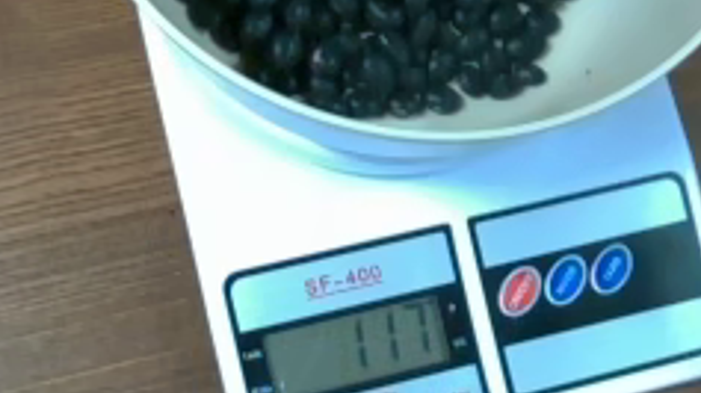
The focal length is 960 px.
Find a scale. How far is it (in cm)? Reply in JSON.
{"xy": [468, 299], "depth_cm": 28.0}
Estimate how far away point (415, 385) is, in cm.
27.7
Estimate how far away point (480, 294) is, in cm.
28.0
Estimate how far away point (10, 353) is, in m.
0.29
